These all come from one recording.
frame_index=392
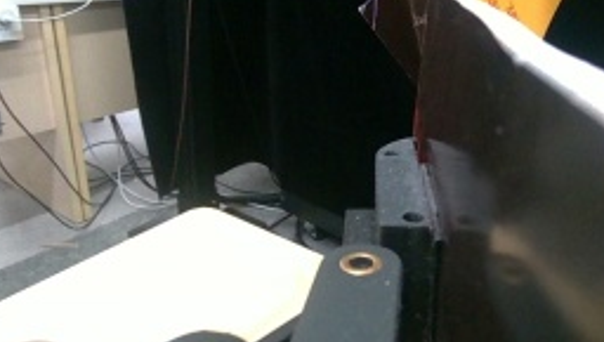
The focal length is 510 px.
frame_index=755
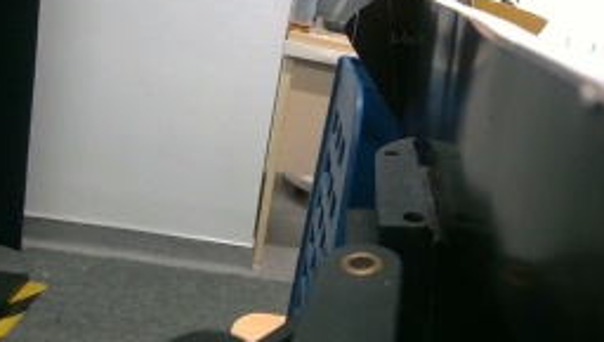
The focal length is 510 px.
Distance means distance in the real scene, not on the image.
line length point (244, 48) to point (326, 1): 72 centimeters
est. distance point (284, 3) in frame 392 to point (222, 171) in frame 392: 56 centimeters
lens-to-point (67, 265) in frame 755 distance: 152 centimeters
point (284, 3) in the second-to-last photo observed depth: 144 centimeters
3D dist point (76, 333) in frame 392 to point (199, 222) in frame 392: 19 centimeters
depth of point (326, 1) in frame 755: 198 centimeters
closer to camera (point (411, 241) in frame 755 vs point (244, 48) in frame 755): point (411, 241) in frame 755
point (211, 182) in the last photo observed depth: 153 centimeters
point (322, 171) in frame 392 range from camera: 156 centimeters
